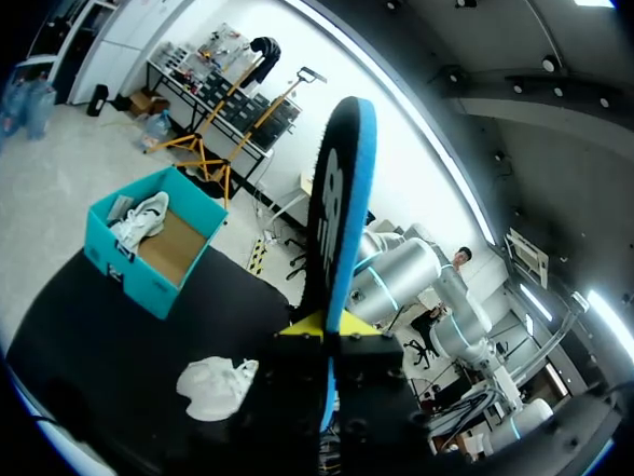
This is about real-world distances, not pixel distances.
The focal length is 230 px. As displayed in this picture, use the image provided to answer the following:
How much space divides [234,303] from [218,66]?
3472mm

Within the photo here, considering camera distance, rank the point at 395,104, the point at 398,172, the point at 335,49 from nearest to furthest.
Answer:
the point at 335,49 → the point at 395,104 → the point at 398,172

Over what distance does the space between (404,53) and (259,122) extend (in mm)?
2307

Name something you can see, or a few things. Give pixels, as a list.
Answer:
- teal shoebox (131, 268)
- insole (342, 191)
- shoe (217, 385)

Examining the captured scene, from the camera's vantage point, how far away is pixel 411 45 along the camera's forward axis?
2168 mm

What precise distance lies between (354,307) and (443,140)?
10.672 feet

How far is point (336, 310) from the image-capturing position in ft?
0.299

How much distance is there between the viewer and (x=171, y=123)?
2.753 meters

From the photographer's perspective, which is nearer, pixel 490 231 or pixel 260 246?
pixel 260 246

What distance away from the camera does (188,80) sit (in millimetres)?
2237

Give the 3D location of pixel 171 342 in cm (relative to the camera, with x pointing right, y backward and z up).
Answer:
(-35.3, -42.4, -25.4)

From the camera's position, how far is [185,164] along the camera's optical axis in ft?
7.417

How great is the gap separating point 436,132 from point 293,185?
2.247m

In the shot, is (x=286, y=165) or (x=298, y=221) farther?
(x=298, y=221)

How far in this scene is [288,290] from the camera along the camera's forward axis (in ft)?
7.770

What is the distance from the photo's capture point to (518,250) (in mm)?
3454

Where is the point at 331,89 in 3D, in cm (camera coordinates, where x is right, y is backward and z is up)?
(18.3, -271.6, 210.2)

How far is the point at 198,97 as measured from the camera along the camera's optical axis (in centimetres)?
227.4
